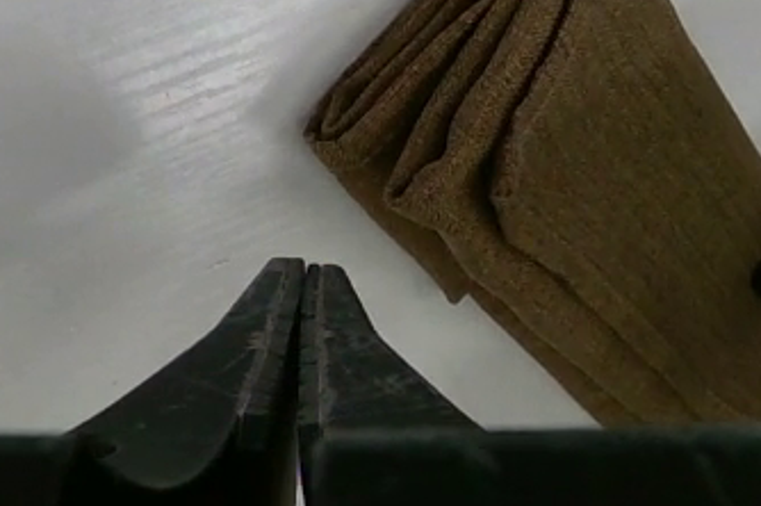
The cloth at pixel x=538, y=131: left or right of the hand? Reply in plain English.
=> Right, no doubt.
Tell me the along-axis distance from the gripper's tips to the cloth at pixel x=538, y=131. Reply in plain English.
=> Still 2.2 inches.
